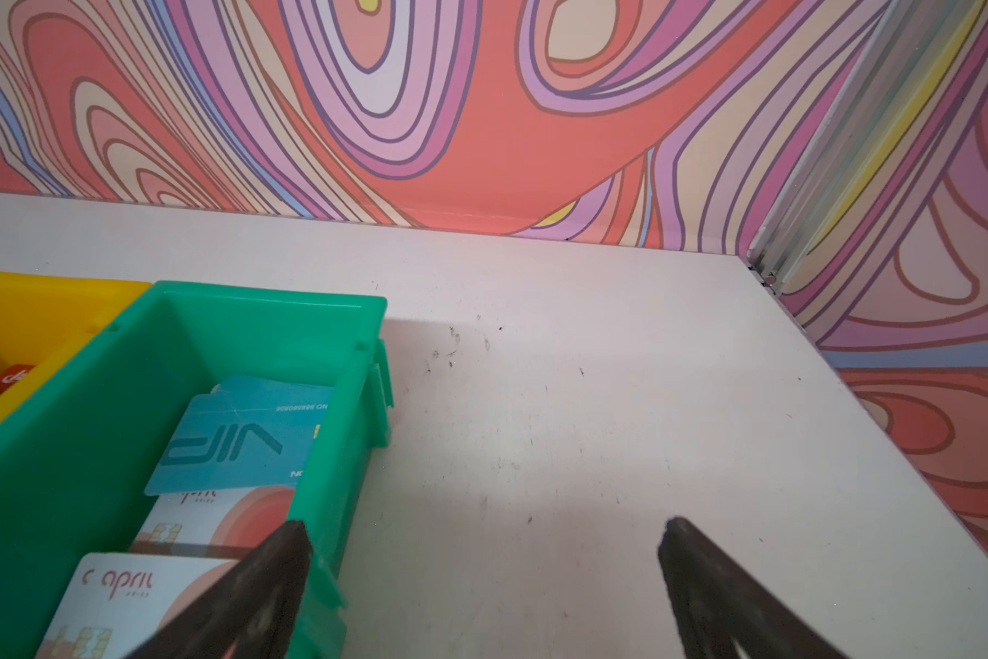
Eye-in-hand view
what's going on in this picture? a gripper is over a white table with a green bin of cards and part of a yellow bin on the left, in front of walls with a colorful swirly pattern.
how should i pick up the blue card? grip it gently by its edges so it doesn't bend or slide away.
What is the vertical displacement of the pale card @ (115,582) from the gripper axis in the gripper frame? Down by 6.3 centimetres
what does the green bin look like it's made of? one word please plastic
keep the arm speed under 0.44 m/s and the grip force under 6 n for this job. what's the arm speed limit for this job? the arm speed should stay under 0.44 m/s.
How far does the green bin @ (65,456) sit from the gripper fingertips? 16.4 centimetres
